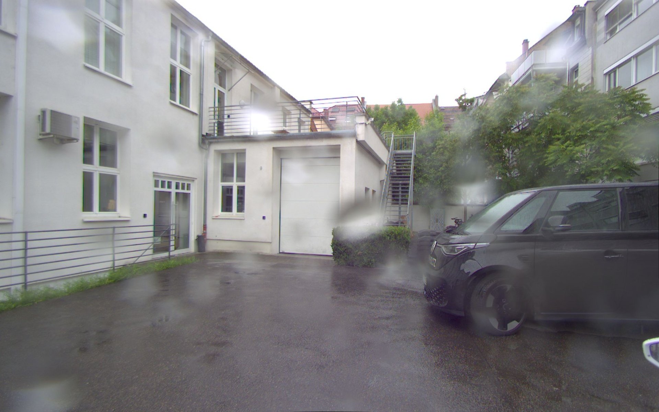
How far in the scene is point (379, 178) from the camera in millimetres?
16639

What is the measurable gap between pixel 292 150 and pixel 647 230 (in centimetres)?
995

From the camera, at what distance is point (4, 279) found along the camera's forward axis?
669cm

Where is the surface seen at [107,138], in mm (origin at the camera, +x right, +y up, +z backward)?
(-6365, 1897, -9565)

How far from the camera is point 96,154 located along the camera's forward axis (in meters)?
10.5

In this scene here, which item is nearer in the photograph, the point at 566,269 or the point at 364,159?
the point at 566,269

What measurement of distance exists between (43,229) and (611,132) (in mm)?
18354

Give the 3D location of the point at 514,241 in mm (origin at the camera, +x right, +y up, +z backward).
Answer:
(2305, -398, -4276)

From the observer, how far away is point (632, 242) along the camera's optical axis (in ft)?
13.0

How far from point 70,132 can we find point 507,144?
1815 cm

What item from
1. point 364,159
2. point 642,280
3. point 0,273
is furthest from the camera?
point 364,159

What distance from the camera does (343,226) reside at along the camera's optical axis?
907 centimetres

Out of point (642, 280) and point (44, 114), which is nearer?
point (642, 280)

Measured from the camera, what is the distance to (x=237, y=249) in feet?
39.7

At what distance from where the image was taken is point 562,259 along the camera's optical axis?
13.4 feet

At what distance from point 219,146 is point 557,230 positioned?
10981 mm

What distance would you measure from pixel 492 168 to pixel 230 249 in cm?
1189

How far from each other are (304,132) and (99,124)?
5.79 metres

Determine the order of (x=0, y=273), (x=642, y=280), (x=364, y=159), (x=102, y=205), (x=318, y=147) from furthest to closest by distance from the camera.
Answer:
(x=364, y=159) → (x=318, y=147) → (x=102, y=205) → (x=0, y=273) → (x=642, y=280)

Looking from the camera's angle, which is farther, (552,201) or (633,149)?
(633,149)

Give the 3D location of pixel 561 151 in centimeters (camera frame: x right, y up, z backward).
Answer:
(864, 207, -1270)

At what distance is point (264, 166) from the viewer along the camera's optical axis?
1183 cm

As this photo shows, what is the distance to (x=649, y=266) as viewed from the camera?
12.7ft
